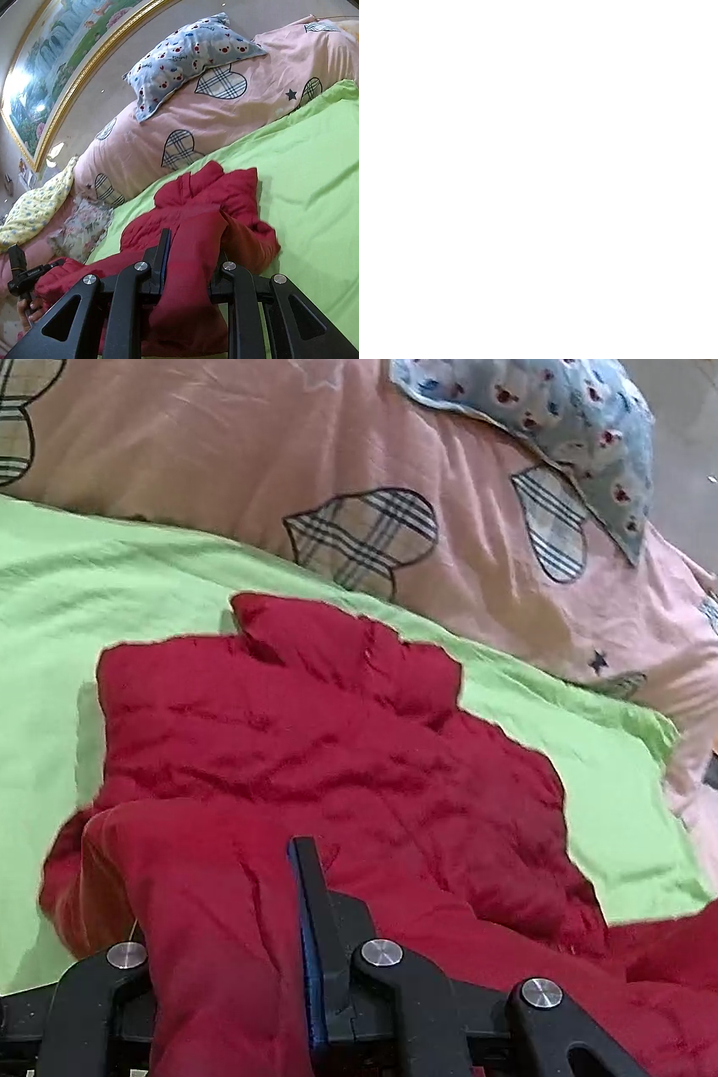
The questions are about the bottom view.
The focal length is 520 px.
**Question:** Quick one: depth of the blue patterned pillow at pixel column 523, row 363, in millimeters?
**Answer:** About 543 mm.

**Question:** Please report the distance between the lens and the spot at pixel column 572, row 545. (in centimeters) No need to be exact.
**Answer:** About 75 cm.

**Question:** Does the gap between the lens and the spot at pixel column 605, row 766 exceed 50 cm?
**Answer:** Yes.

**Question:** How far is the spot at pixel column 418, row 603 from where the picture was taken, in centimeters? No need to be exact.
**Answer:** About 69 cm.

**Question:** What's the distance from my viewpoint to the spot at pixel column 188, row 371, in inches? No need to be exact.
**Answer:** About 16 in.

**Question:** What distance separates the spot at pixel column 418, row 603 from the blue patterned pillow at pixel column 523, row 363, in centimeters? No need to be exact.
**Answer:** About 36 cm.

